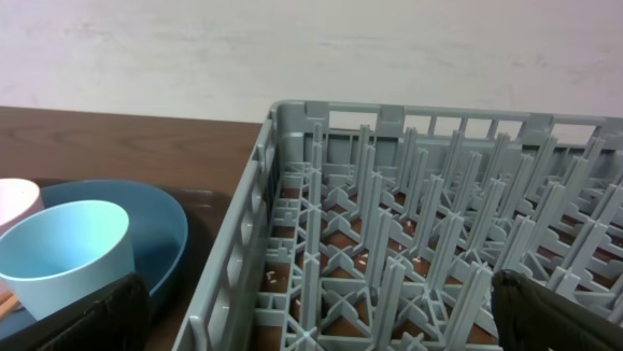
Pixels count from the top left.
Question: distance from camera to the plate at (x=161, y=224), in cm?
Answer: 34.0 centimeters

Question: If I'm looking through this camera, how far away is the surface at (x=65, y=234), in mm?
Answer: 253 millimeters

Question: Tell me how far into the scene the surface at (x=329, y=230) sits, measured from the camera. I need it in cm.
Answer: 36.0 centimeters

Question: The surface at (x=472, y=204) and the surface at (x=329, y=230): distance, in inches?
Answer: 7.1 inches

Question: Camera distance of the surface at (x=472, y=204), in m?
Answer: 0.409 meters

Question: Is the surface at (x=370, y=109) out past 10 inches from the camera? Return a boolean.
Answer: true

